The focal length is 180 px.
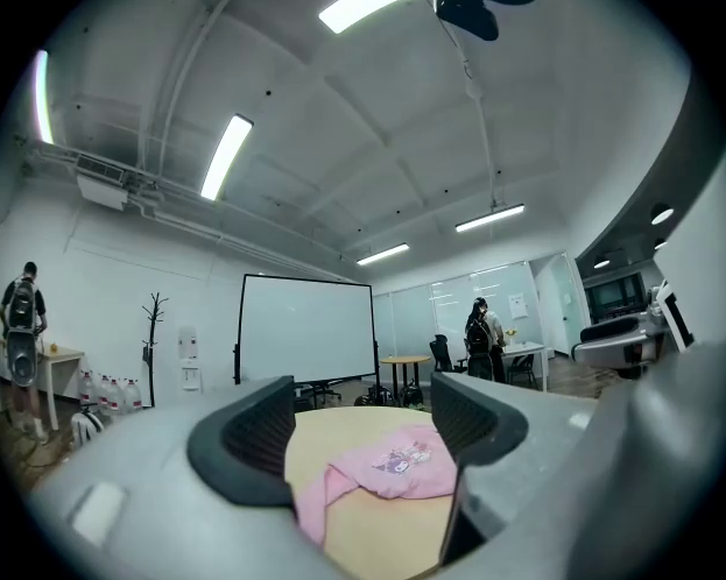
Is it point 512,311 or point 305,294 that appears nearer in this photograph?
point 305,294

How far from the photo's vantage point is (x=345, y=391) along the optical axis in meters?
3.55

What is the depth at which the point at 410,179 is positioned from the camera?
2675 millimetres

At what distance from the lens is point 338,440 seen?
589 mm

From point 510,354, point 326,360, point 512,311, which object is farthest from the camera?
point 512,311

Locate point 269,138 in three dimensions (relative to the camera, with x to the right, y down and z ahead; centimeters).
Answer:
(-126.0, -206.2, 177.3)

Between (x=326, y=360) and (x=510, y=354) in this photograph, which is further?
(x=510, y=354)

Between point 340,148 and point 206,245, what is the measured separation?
2776 mm

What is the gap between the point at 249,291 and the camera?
128.3cm

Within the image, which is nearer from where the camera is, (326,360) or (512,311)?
(326,360)

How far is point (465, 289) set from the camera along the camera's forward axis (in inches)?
138.60

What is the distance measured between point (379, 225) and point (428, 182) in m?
1.46

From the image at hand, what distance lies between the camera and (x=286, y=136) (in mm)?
1820

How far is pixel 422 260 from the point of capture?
426.1cm

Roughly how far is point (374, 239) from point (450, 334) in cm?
287.5

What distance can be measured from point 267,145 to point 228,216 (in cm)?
160.2

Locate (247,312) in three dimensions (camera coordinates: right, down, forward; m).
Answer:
(-0.908, 0.179, 1.238)

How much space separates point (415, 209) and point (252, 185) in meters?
3.13

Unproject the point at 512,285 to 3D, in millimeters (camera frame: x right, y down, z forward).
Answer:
(3017, -86, 2936)

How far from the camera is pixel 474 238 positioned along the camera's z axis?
3.56m

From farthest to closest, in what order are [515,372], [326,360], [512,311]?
[512,311] → [515,372] → [326,360]

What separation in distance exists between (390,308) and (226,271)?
3751mm

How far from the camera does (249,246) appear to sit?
103.55 inches
